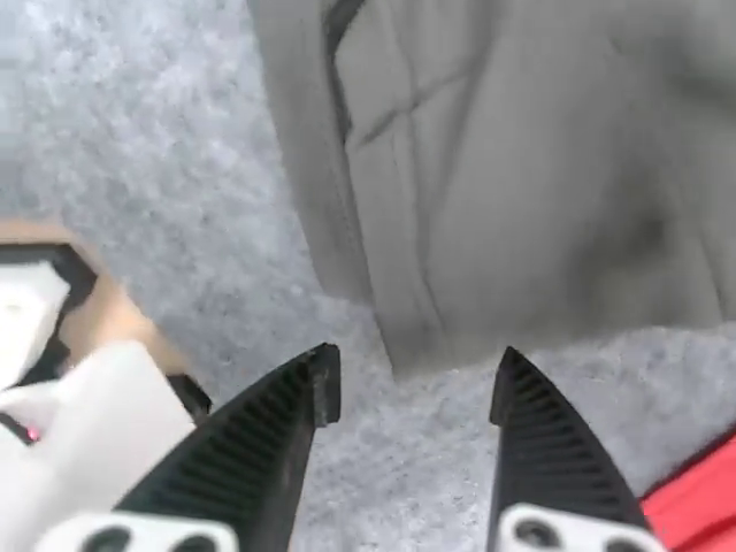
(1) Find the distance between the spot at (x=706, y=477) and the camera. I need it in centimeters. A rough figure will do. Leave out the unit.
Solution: 19
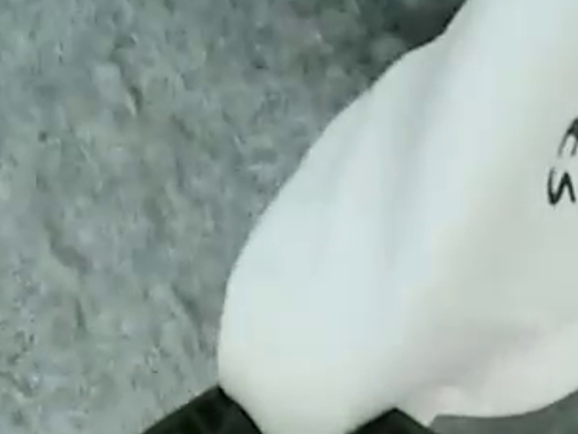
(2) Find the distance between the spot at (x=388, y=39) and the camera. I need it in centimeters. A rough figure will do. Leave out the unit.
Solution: 20
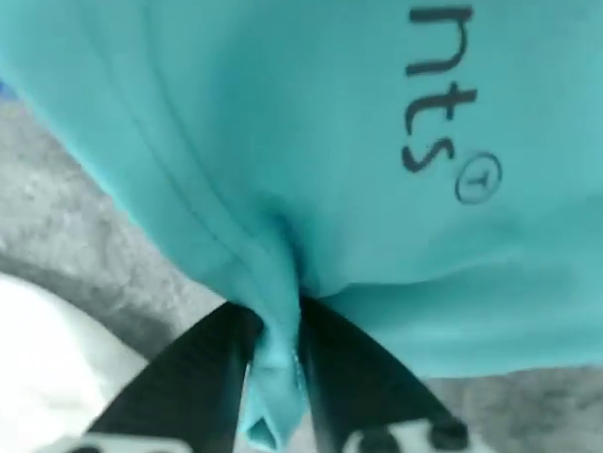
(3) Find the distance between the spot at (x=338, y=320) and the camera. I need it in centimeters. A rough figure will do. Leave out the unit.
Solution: 11
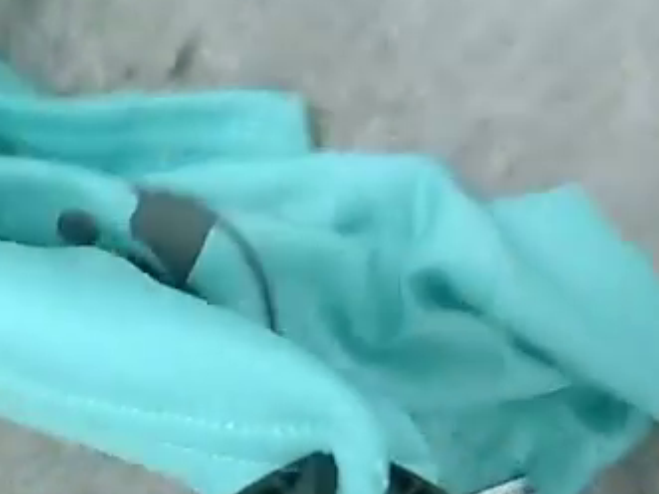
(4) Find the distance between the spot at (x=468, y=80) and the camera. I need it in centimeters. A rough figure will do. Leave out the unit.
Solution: 30
